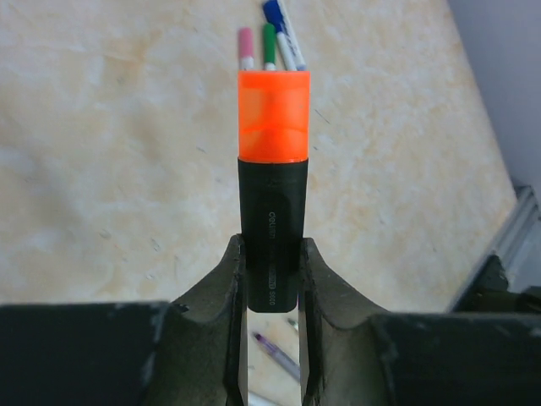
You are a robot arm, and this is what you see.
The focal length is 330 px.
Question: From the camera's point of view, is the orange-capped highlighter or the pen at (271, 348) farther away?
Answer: The pen.

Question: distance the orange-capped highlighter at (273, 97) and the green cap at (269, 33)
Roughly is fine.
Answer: Around 258 mm.

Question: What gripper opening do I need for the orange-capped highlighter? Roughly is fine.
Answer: Around 26 mm.

